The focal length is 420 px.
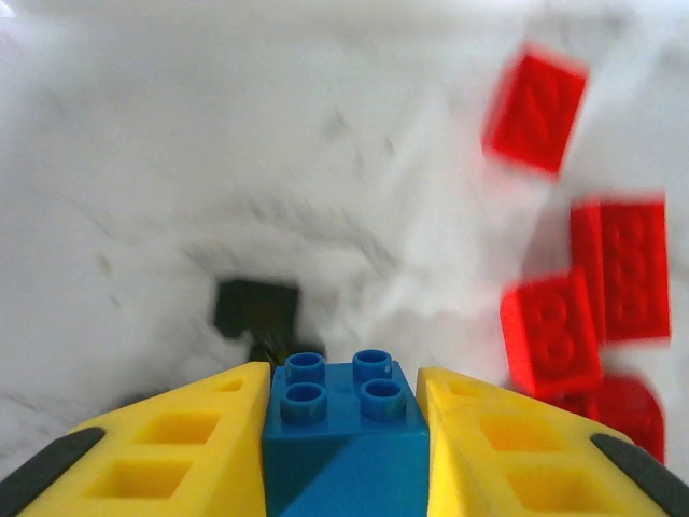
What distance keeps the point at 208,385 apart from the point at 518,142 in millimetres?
154

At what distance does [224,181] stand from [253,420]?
0.435ft

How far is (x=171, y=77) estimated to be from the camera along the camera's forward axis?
184 mm

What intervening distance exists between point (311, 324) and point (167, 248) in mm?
71

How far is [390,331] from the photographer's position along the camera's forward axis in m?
0.191

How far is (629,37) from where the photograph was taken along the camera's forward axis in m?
0.203

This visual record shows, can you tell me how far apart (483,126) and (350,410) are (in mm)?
158

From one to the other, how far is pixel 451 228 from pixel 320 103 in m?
0.082

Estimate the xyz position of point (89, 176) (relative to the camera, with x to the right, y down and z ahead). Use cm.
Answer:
(-10.9, -3.5, 18.0)

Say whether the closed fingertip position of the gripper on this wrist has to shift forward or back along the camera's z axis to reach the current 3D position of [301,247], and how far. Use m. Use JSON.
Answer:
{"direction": "forward", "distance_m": 0.093}

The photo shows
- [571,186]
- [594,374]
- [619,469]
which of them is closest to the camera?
[619,469]

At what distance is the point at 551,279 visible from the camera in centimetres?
17.4

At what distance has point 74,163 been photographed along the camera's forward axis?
17.9 cm

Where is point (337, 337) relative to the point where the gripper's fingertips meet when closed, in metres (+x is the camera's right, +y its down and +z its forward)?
(-0.003, 0.007, 0.094)

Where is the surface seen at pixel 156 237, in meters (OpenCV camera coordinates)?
(-0.081, -0.008, 0.182)

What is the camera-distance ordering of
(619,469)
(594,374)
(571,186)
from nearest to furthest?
(619,469) < (594,374) < (571,186)

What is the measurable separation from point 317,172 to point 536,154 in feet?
0.308

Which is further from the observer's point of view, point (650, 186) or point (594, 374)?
point (650, 186)

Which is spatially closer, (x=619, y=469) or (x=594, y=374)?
(x=619, y=469)

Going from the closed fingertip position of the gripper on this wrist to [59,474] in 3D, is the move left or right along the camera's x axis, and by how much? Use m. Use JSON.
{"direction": "left", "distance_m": 0.038}

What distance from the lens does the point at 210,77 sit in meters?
0.185

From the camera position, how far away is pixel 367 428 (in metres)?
0.078

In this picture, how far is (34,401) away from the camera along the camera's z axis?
0.177 m

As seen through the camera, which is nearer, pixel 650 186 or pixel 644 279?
pixel 644 279

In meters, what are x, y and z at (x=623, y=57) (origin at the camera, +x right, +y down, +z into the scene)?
(0.137, -0.097, 0.203)

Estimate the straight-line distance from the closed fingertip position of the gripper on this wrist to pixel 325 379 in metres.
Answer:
0.005

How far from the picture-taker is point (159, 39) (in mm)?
183
